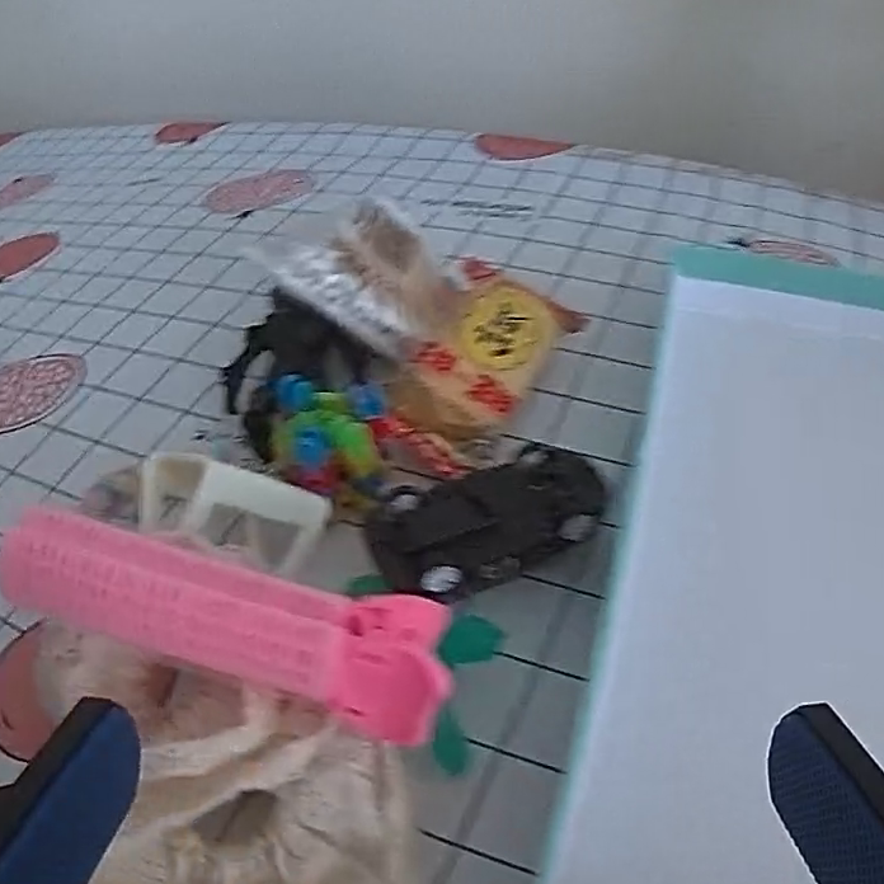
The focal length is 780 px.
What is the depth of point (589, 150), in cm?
47.2
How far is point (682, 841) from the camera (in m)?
0.18
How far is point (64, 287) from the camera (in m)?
0.41
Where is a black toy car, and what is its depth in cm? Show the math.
Location: (457, 537)
Opposite edges: (375, 560), (603, 485)
Size in pixels = sqrt((603 - 375)^2 + (560 - 485)^2) = 240 px
True size: about 7.4 cm
Distance = focal length * true size / size in pixels = 780 * 7.4 / 240 = 24.1 cm
